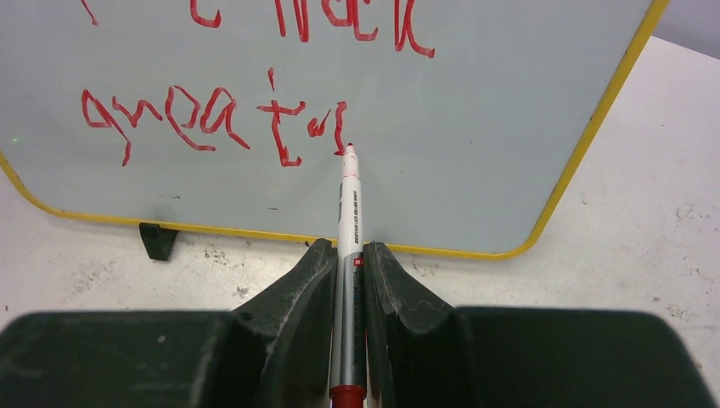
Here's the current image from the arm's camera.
The estimated depth of the spot at pixel 334,354 from the camera is 102 millimetres.
Looking through the camera, the spot at pixel 416,234 is about 248 millimetres away.
In the real scene, the spot at pixel 416,234 and the spot at pixel 334,354 are separated by 155 millimetres, point to point.
The spot at pixel 45,60 and the spot at pixel 602,145 differ in depth, and the closer of them is the spot at pixel 45,60.
The distance between the camera and the spot at pixel 310,93 comes out to 189 millimetres.
